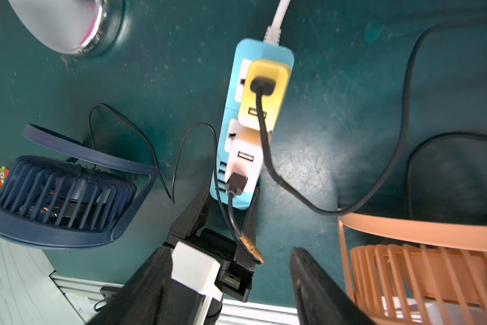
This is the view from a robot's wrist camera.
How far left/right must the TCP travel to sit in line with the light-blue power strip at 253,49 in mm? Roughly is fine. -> 22 millimetres to the right
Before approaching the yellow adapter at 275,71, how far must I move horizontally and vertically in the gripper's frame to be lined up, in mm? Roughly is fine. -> 32 millimetres to the right and 78 millimetres up
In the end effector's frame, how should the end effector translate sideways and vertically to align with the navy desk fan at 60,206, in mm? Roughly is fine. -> 169 millimetres to the left and 44 millimetres down
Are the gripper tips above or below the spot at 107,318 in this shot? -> above
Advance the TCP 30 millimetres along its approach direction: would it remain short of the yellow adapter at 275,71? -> yes
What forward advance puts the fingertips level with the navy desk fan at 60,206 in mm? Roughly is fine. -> roughly 88 millimetres
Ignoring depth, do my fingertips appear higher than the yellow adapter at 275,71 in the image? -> no
